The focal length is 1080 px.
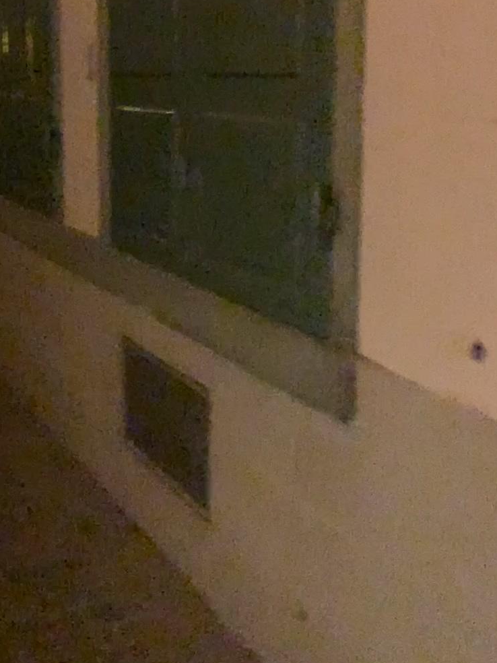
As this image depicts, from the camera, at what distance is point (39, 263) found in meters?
4.44

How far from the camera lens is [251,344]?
104 inches

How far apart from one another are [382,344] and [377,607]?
21.3 inches

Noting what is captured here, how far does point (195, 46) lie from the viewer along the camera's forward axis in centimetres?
286

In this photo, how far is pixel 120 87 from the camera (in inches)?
134

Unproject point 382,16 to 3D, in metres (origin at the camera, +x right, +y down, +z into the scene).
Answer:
(0.27, -0.61, 2.09)

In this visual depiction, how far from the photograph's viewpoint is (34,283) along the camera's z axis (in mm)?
4573

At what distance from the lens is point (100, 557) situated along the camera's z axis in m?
3.29

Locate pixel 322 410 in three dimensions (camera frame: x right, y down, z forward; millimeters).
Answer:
(159, 170, 2425)

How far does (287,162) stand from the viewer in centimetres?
250

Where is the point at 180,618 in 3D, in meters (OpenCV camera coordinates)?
(-0.18, 0.75, 2.98)

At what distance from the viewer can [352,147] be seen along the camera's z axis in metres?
2.29

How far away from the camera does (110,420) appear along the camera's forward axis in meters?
3.77
